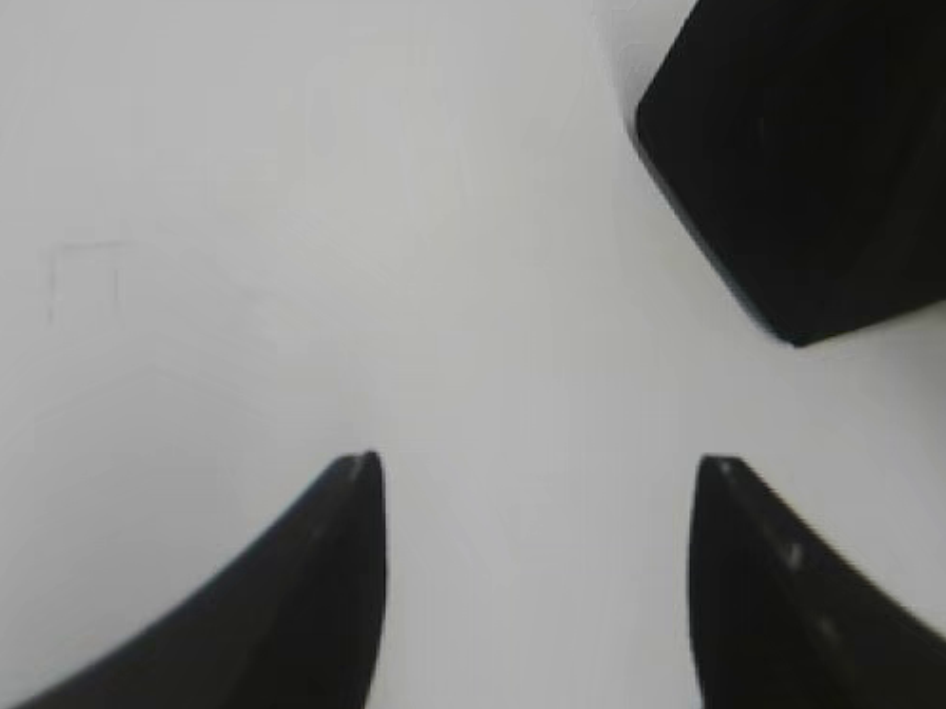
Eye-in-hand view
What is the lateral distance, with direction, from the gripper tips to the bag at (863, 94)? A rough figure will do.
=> Right 12 centimetres.
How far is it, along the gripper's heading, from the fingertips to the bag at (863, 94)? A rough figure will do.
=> About 25 centimetres.
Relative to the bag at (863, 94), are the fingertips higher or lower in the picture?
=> Lower.
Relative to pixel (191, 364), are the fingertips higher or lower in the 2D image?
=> Lower.
